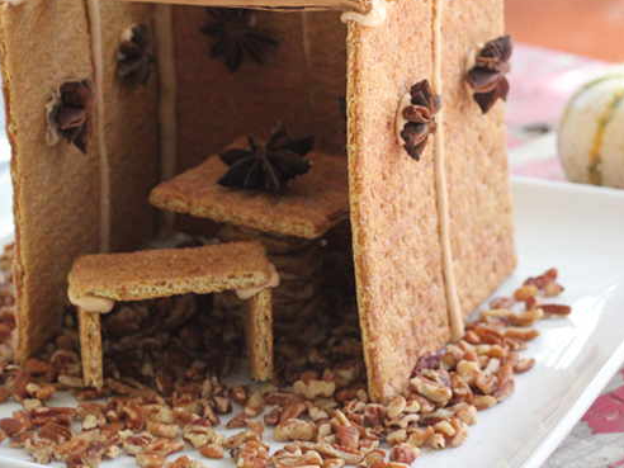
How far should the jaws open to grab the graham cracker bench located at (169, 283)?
0.07 m
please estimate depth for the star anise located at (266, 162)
That's 0.55 m.
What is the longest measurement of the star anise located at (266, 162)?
It's 0.03 m long.
